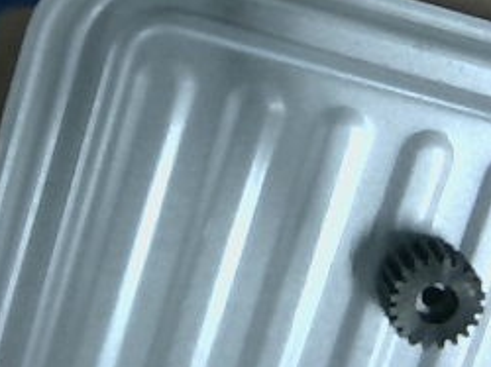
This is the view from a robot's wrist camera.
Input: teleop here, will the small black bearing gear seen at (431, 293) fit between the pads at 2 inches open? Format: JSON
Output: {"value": true}
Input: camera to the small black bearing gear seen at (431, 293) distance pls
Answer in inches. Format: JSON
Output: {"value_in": 7.8}
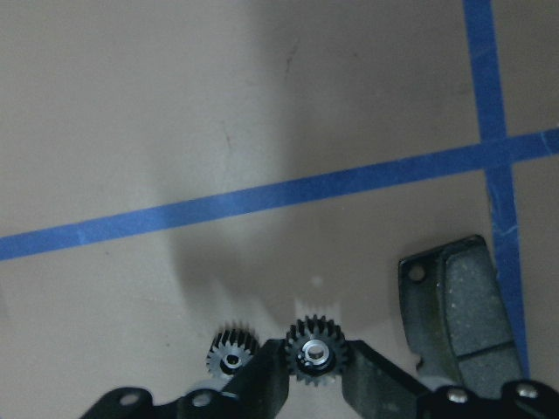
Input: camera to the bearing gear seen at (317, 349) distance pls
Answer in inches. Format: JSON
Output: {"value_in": 5.6}
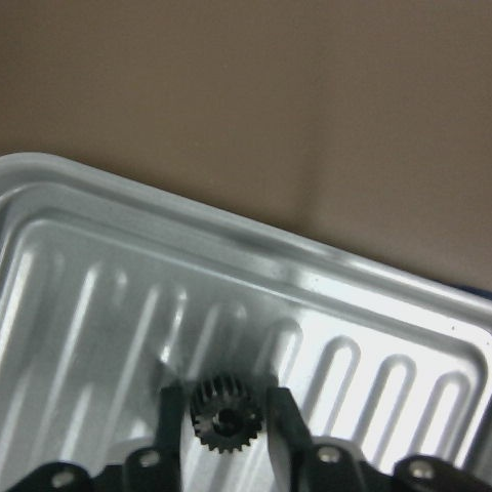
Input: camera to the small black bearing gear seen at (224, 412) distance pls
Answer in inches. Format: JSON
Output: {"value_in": 5.7}
